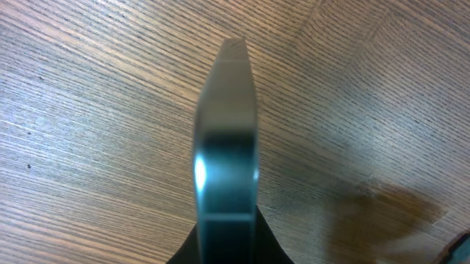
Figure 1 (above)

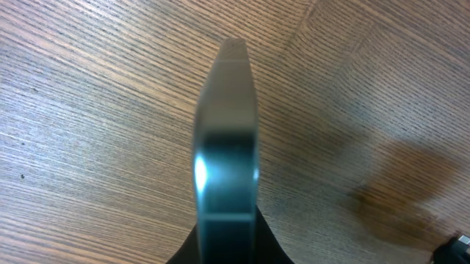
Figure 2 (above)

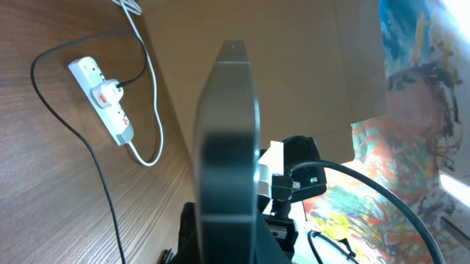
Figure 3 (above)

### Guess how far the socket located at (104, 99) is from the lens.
Around 19.0 inches.

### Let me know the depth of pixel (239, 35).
Around 31.8 inches.

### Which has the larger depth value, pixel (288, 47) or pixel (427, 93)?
Pixel (427, 93).

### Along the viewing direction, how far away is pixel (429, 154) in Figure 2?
Around 6.9 inches.

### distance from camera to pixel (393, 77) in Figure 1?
Around 5.8 inches.

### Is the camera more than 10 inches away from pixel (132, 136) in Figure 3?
Yes.

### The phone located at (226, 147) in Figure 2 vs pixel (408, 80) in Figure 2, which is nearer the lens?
The phone located at (226, 147) in Figure 2.

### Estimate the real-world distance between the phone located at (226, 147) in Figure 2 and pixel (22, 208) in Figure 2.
Around 7.7 inches.

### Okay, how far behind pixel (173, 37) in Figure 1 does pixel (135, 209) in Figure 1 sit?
Around 1.8 inches.

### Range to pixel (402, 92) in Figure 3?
Around 83.4 inches.

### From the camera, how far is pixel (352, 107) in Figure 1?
Around 6.1 inches.

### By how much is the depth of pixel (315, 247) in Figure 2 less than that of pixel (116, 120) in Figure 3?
13.0 inches.

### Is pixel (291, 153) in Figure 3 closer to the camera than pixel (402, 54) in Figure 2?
No.

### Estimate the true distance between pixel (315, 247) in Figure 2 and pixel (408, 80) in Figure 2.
Around 5.9 inches.

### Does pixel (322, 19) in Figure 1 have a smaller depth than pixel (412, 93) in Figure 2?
Yes.

